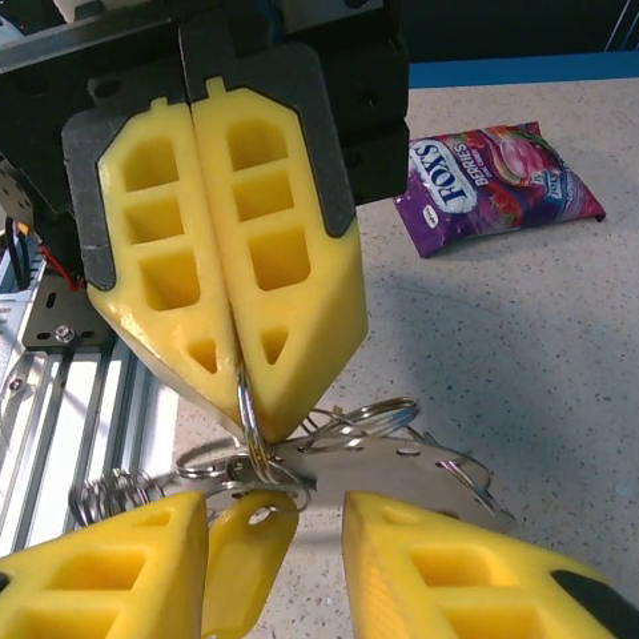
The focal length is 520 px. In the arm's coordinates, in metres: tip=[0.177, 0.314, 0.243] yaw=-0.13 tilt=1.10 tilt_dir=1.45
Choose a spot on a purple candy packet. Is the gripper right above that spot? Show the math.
Purple candy packet: pixel (497, 167)
Going straight down, the gripper lands at: (276, 541)
Offset right in the image ~ 0.195 m
Offset up in the image ~ 0.354 m
Image right, in the arm's axes = (cos(yaw), sin(yaw)) = (cos(-0.13), sin(-0.13)) = (0.992, -0.130)
Image up, in the arm's axes = (-sin(yaw), cos(yaw)) = (0.130, 0.992)
Move = offset right * image right + offset up * image up = 0.195 * (0.992, -0.130) + 0.354 * (0.130, 0.992) = (0.239, 0.326) m
Goal = tip + move = (0.177, 0.314) + (0.239, 0.326) = (0.416, 0.640) m
Distance to move = sqrt(0.239**2 + 0.326**2) = 0.404 m
Lined up (within 0.02 m)? 0.404 >= 0.02, so no
